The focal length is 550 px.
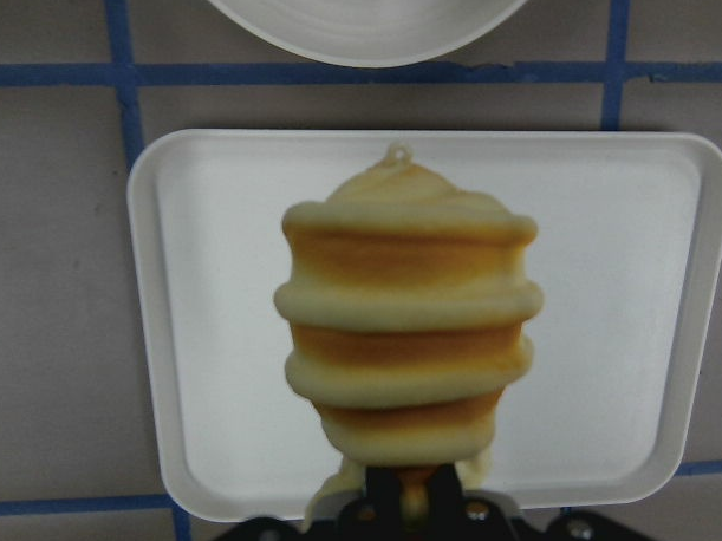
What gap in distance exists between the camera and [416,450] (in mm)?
127

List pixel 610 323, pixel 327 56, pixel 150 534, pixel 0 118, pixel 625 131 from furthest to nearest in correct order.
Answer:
pixel 150 534 > pixel 610 323 > pixel 625 131 > pixel 0 118 > pixel 327 56

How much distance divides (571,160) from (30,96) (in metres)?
0.268

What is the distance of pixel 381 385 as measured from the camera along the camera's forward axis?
12.0cm

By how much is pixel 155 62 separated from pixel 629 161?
242 mm

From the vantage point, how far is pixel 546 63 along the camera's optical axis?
271mm

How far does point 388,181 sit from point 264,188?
0.165 m

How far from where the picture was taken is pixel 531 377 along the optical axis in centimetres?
32.0

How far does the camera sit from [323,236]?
0.119 metres

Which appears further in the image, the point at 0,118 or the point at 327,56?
the point at 0,118

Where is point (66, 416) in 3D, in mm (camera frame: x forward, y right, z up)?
(309, -165, -82)

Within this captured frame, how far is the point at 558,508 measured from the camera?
34.9 cm

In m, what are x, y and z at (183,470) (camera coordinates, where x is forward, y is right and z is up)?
(0.318, -0.103, -0.116)

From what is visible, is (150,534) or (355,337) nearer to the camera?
(355,337)

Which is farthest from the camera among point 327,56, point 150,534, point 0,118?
point 150,534

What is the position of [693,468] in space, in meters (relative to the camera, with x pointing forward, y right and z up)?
(0.348, 0.212, -0.127)

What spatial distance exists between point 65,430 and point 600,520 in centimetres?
29.9

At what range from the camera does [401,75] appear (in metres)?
0.268

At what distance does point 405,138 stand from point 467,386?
0.585 ft

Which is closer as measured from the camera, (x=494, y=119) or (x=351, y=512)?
(x=351, y=512)

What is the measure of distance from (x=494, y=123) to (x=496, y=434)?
0.180 m

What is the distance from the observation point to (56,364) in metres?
0.300

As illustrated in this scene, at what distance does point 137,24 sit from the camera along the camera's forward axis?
25.4 cm
